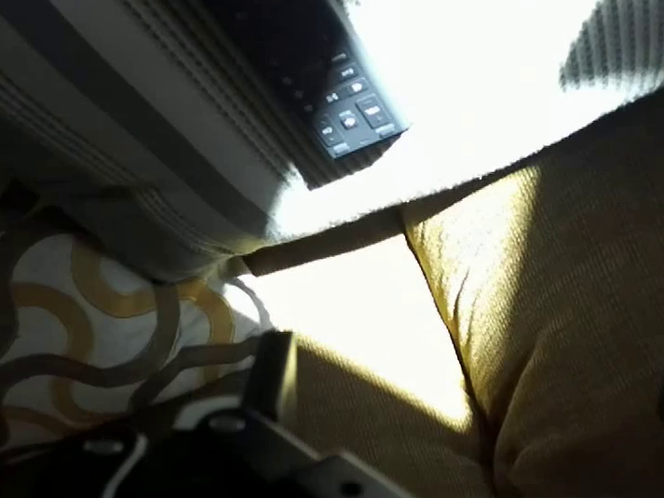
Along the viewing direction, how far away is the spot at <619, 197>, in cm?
45.9
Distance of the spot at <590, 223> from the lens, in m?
0.471
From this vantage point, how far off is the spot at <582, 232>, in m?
0.475
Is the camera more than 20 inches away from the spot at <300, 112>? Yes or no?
No.
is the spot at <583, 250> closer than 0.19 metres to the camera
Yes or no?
No.
